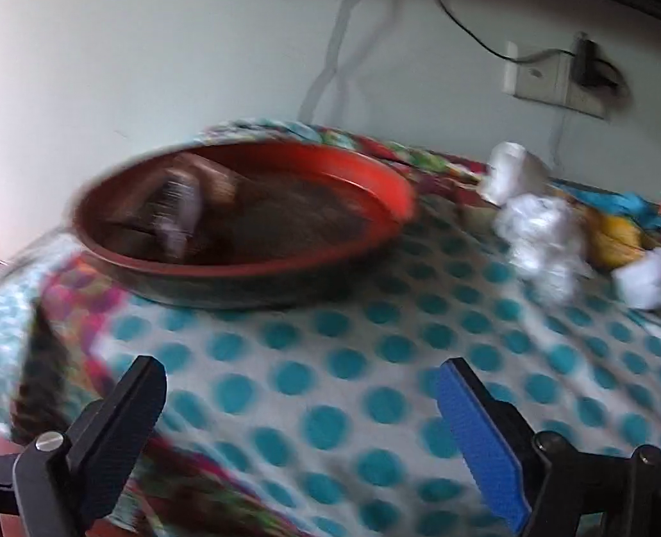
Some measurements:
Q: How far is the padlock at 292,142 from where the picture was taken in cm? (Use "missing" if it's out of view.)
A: missing
Q: Check: point 138,38 nearer than 100 centimeters to camera?
A: Yes
Q: Find the round red tray and give the pixel. (Use "missing" if it's out of view.)
A: 371,182
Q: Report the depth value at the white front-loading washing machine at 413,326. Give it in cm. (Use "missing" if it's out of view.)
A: missing
